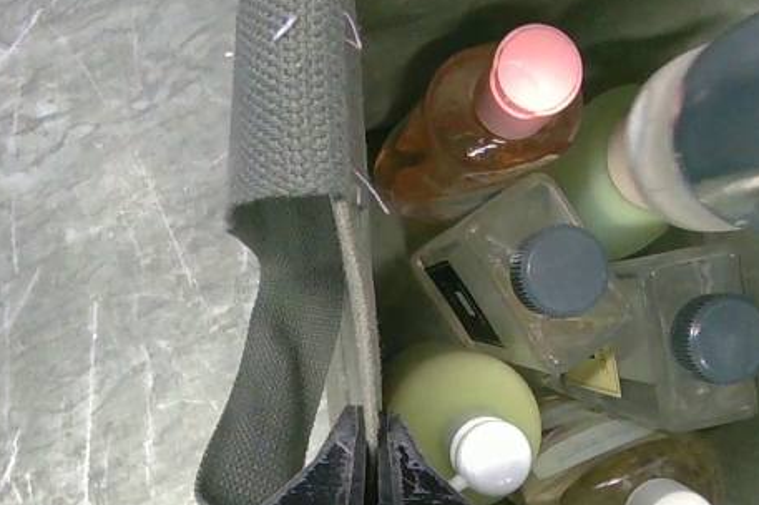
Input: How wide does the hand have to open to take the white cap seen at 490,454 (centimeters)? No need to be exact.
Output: 3
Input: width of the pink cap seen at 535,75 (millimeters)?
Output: 29
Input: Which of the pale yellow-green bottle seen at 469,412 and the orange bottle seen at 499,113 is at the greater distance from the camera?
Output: pale yellow-green bottle
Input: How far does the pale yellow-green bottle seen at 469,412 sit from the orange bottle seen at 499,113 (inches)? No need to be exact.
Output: 5
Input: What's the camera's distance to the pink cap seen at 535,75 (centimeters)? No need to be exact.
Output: 21
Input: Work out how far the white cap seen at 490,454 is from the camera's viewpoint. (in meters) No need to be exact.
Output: 0.25
